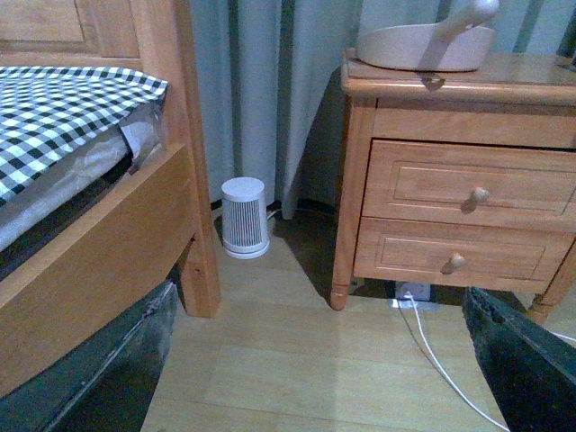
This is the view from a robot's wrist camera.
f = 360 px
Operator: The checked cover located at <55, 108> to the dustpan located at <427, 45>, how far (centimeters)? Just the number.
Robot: 53.8
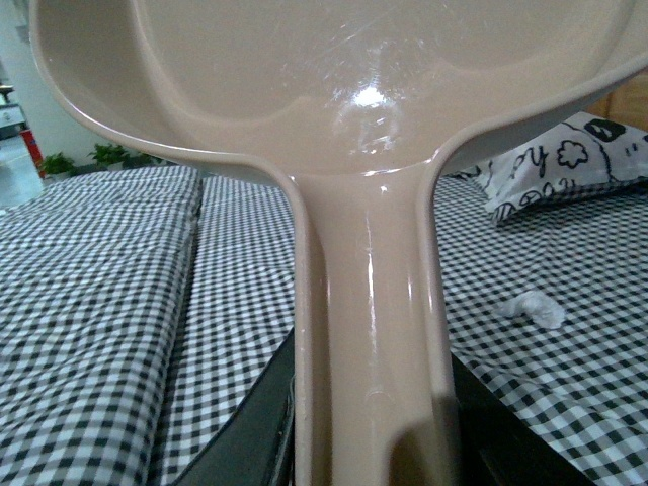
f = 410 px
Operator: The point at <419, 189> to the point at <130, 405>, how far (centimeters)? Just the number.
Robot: 43.9
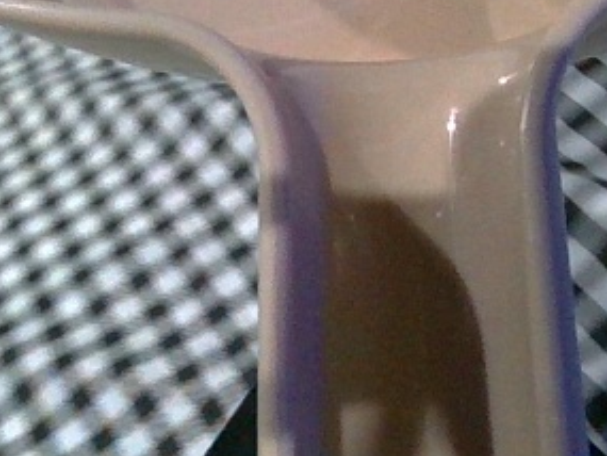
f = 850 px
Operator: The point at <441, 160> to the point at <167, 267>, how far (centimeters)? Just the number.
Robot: 27.5
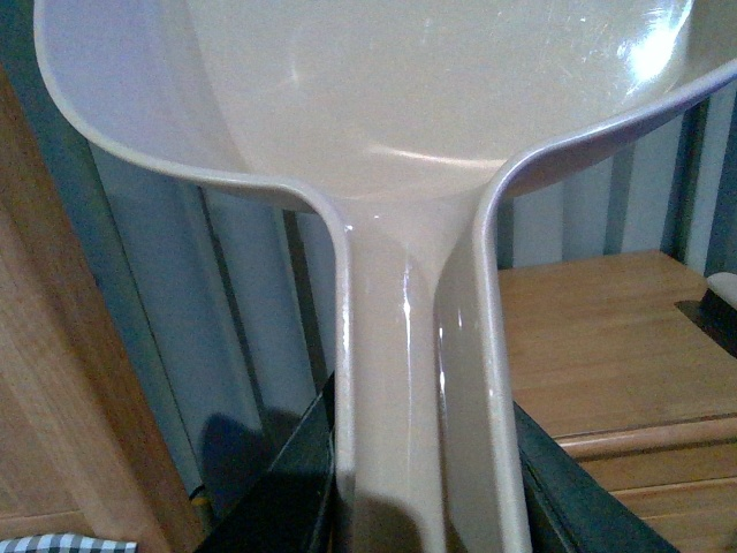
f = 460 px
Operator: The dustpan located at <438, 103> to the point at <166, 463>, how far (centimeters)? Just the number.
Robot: 41.7
